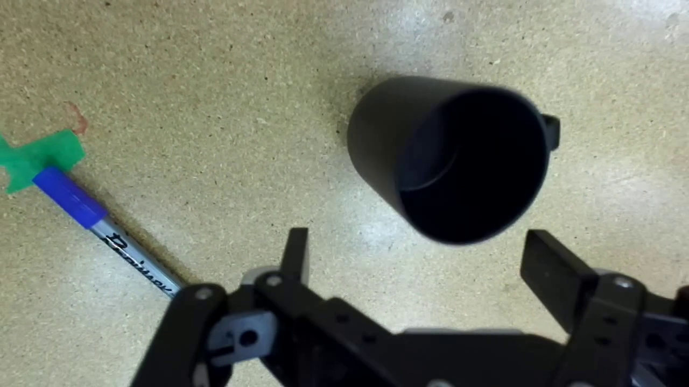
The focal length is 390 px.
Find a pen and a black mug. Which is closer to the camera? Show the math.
Pen: at (58, 187), depth ≈ 25.1 cm
Black mug: at (453, 141), depth ≈ 28.5 cm
Compare the depths: 25.1 < 28.5
Answer: pen
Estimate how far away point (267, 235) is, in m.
0.30
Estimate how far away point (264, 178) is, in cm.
28.5
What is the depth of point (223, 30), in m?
0.24
